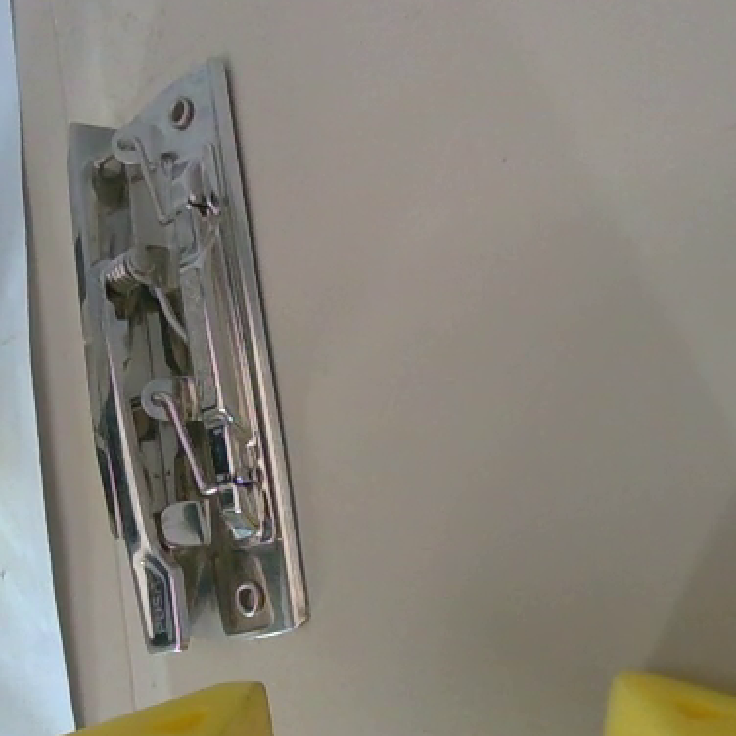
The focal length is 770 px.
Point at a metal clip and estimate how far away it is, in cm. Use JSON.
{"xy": [184, 404], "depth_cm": 13.3}
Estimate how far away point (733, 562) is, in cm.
8.7
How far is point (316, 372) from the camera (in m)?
0.124
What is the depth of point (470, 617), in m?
0.107
